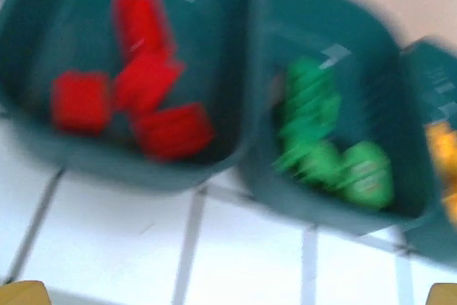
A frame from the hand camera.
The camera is 10 inches above the table.
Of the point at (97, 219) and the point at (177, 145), the point at (97, 219) is lower.
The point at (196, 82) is 0 inches above the table.
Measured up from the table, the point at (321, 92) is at 2 inches.
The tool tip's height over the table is 7 inches.
